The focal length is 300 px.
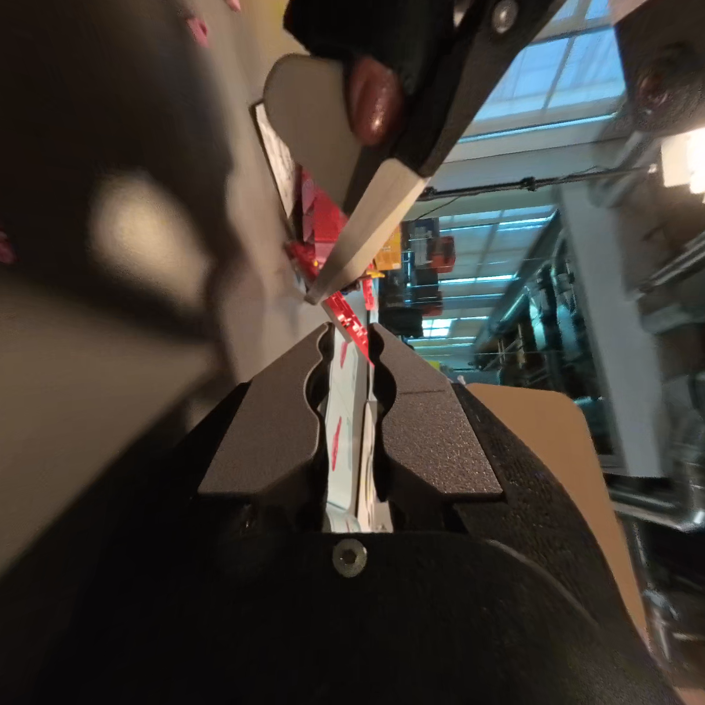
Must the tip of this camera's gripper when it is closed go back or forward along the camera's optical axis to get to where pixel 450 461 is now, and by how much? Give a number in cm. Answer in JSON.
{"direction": "back", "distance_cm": 8.3}

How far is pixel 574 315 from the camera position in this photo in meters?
3.442

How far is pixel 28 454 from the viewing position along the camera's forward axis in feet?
0.191

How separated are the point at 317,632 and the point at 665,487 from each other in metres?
3.614

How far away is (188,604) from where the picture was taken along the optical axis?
4.5 cm

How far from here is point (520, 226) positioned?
4.347 m

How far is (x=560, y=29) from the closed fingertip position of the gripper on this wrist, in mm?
3687

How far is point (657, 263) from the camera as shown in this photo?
2.731 meters

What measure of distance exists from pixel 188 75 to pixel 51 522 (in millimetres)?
140

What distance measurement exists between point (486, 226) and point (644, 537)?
3983mm

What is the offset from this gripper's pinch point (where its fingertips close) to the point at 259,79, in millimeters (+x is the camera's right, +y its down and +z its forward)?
(-49, -130, 3)

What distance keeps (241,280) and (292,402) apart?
0.245ft

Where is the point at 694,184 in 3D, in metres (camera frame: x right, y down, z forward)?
(0.909, -0.447, 0.786)

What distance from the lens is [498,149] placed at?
319.6 centimetres

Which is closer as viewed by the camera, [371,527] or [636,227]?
[371,527]

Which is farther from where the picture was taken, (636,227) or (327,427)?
(636,227)

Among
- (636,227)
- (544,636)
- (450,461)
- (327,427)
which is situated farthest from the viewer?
(636,227)

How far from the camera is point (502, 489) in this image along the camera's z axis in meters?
0.065

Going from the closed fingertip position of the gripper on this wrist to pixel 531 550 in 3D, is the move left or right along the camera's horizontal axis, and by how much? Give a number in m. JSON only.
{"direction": "right", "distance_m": 0.033}

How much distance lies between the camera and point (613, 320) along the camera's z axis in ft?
8.843

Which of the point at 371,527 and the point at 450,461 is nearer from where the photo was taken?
the point at 450,461

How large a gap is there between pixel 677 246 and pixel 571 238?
0.781m

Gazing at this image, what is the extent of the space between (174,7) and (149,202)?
0.236ft

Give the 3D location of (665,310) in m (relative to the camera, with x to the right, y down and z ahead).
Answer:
(2.516, -0.338, 2.378)

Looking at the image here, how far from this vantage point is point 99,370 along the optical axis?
72 mm

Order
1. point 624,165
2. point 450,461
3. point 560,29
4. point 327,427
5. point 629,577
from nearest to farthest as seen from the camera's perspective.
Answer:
point 450,461, point 327,427, point 629,577, point 560,29, point 624,165

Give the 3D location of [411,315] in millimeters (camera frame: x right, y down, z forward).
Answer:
(849, -530, 4289)
